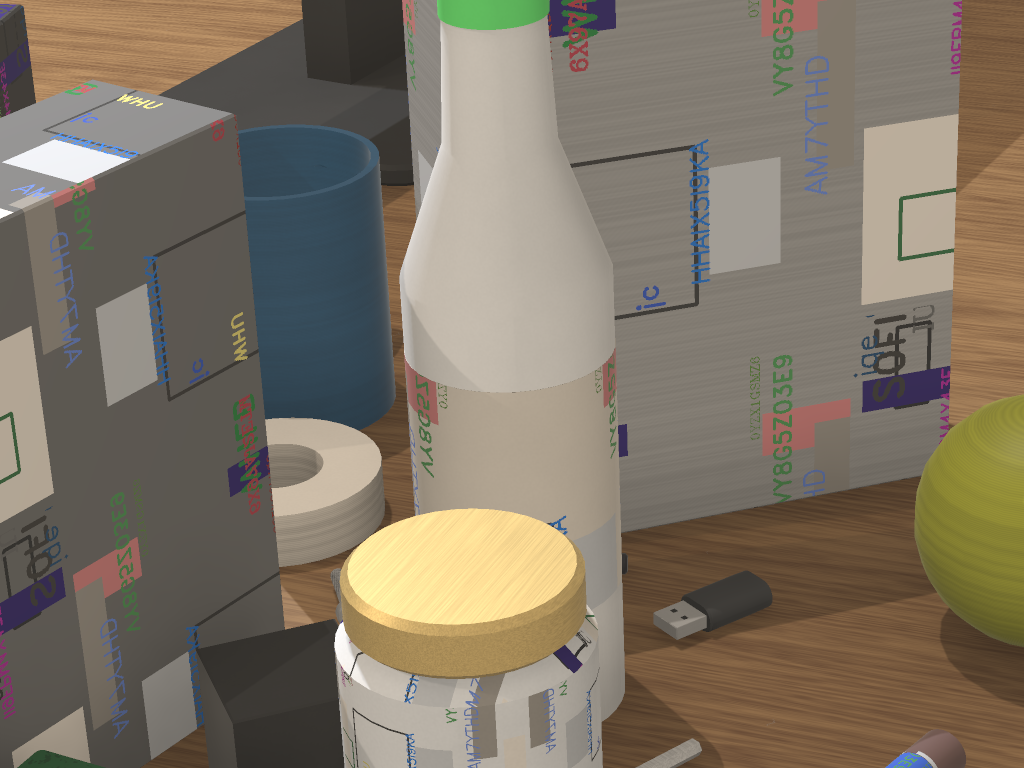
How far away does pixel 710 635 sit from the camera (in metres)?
0.836

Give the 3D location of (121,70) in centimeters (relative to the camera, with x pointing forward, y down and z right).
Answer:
(133.5, -15.6, -19.4)

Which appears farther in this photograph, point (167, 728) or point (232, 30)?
point (232, 30)

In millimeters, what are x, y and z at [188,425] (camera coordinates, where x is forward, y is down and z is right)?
(764, 12, -92)

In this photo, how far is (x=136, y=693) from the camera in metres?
0.773

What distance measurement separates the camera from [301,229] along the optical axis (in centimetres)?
92.8

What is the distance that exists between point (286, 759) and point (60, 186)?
0.169 metres

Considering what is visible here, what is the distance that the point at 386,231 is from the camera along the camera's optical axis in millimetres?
1136

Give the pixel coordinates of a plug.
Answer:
(715, 605)

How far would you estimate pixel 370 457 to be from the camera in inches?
35.88

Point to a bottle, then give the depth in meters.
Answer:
(514, 312), 0.725 meters

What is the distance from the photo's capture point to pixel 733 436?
0.892m

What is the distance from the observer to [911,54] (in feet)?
2.794

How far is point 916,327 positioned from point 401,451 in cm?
18.9

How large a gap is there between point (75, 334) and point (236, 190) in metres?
0.069

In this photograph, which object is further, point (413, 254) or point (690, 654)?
point (690, 654)

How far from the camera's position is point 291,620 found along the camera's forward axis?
33.65 inches

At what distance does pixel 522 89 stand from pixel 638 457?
0.664 ft

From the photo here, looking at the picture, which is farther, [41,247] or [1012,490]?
[1012,490]
